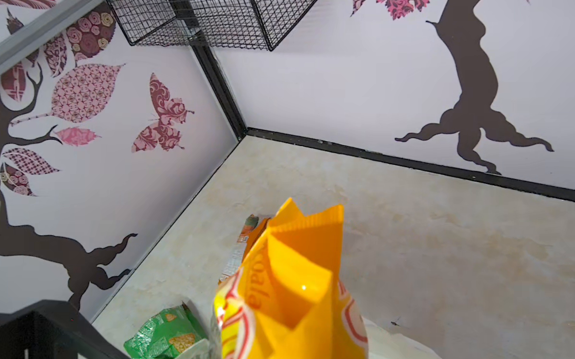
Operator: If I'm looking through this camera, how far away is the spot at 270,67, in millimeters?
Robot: 753
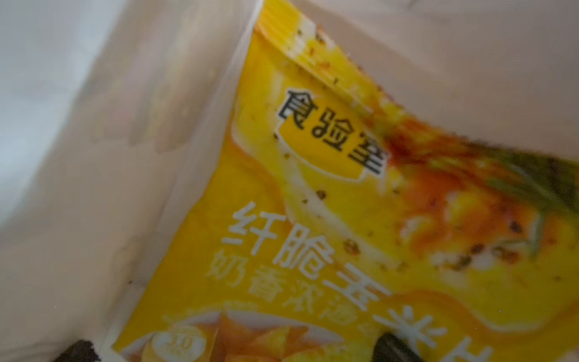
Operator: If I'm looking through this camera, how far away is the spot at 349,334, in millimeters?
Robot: 106
